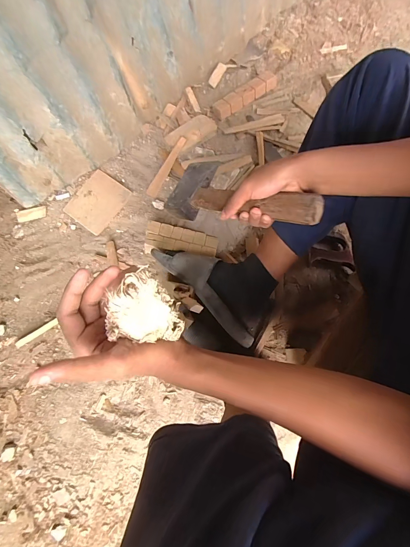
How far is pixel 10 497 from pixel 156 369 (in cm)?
55.5

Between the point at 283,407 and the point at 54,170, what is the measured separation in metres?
0.70

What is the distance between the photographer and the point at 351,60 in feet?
2.72

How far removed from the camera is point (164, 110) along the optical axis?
79.2cm

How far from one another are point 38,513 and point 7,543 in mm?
64

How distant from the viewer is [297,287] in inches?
24.63

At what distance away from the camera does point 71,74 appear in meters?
0.57

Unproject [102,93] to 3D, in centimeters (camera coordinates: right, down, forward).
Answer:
(-22.5, -39.4, 64.9)

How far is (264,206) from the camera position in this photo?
37.8cm

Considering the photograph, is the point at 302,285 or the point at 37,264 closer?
the point at 302,285

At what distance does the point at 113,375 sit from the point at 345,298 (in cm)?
52.5

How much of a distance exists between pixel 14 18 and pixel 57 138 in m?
0.21

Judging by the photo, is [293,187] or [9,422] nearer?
[293,187]

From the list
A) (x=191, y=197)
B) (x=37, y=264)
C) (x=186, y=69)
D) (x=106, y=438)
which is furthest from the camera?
(x=186, y=69)

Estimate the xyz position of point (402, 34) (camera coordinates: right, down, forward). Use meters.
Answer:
(0.566, -0.683, 0.848)

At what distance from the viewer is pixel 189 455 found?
10.71 inches

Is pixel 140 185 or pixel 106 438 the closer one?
pixel 106 438

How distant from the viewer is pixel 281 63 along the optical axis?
2.725ft

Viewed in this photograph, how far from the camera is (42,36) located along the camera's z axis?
19.93 inches

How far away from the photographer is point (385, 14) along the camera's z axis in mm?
870

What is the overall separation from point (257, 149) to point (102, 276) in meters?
0.64

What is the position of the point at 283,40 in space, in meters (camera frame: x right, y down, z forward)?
(0.226, -0.670, 0.850)

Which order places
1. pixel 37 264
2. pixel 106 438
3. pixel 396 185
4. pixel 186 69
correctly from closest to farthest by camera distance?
pixel 396 185 → pixel 106 438 → pixel 37 264 → pixel 186 69
